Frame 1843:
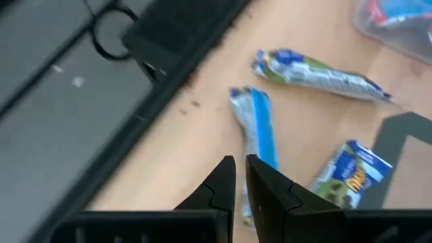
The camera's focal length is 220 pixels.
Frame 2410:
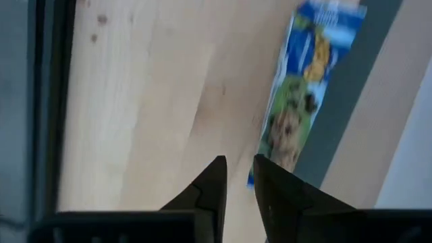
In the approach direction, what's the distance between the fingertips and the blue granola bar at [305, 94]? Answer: About 3.6 cm, forward only.
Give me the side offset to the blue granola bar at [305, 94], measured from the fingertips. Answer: Estimate: 4.3 cm to the right.
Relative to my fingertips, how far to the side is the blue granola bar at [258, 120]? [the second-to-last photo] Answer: Approximately 2.4 cm to the right.
